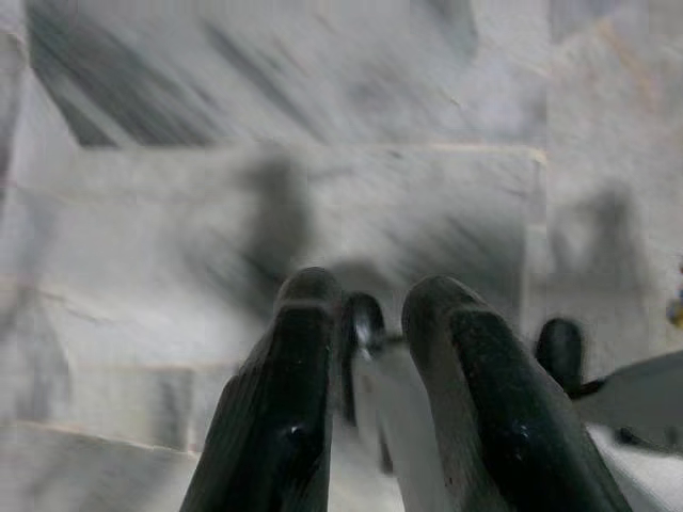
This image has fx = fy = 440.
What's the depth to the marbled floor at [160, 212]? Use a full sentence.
From the lens, the marbled floor at [160, 212] is about 63 cm away.
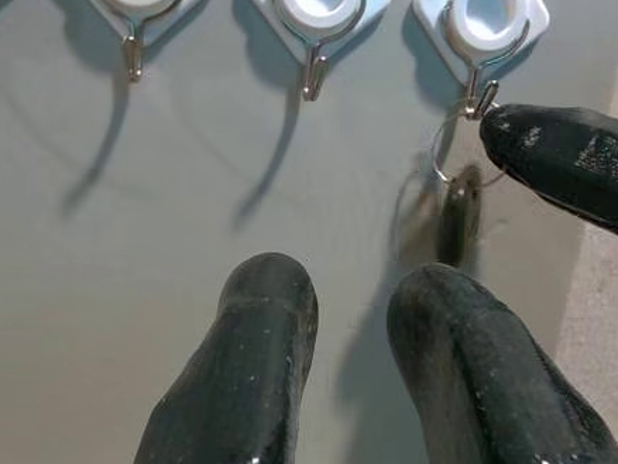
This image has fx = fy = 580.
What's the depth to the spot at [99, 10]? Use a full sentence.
From the lens, the spot at [99, 10] is about 19 cm away.
